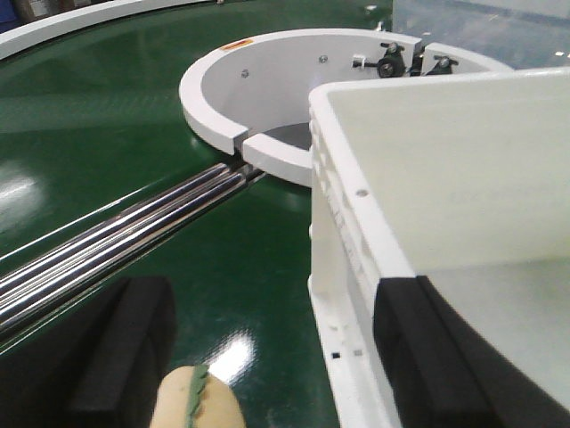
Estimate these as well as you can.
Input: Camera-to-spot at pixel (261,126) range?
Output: Approx. 1104 mm.
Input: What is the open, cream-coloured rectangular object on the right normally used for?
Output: It is normally used for holding or storing things.
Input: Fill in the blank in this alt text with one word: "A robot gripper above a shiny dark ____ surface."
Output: Green
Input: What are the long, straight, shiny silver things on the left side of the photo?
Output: They are metal rods or rails lying along the surface.
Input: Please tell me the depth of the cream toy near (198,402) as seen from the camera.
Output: Approx. 308 mm.
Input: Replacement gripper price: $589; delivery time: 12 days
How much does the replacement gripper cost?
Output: It costs $589.
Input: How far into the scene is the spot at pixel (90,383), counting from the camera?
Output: Approx. 78 mm.
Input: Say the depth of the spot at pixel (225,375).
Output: Approx. 396 mm.
